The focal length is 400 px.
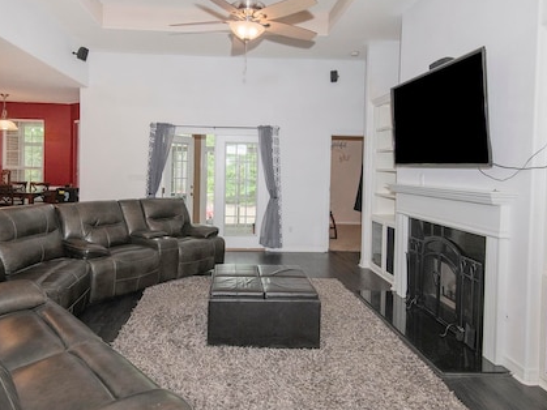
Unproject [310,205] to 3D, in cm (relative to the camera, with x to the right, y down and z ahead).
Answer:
(61, 1, 690)

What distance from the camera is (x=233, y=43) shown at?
17.7 ft

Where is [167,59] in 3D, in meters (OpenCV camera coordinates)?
(-1.78, -2.43, 6.46)

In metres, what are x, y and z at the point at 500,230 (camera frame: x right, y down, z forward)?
(1.59, 0.18, 2.92)

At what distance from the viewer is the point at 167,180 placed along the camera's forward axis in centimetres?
678

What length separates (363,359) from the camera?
9.38ft

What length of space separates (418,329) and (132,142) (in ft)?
16.8

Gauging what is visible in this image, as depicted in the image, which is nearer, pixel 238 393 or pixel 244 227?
pixel 238 393

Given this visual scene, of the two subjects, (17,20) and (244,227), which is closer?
(17,20)

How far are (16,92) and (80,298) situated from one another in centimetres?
578

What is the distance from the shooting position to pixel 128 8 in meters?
5.23

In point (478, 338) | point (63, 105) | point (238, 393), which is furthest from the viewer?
point (63, 105)

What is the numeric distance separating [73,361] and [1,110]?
8.65 meters

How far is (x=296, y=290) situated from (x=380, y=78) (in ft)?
12.3

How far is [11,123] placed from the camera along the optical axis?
294 inches

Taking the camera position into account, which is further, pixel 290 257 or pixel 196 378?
pixel 290 257

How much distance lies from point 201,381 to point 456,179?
107 inches

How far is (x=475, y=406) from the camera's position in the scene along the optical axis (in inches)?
95.9

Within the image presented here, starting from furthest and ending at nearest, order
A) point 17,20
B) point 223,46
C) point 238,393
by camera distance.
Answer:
point 223,46 → point 17,20 → point 238,393

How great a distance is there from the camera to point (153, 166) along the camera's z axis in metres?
6.45

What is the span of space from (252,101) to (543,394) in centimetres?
542

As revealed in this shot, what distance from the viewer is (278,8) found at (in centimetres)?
339

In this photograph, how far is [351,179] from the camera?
1038cm
